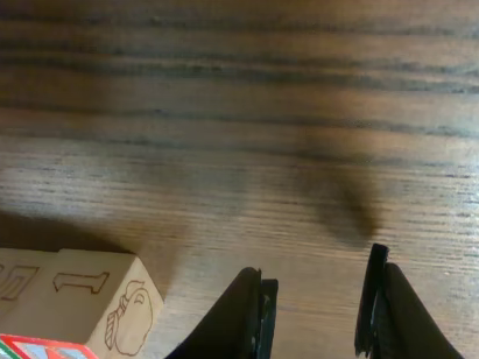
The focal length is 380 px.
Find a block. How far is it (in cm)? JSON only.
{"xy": [93, 307], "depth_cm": 11.1}
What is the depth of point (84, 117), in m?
0.093
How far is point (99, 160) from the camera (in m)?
0.101
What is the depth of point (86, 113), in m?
0.092
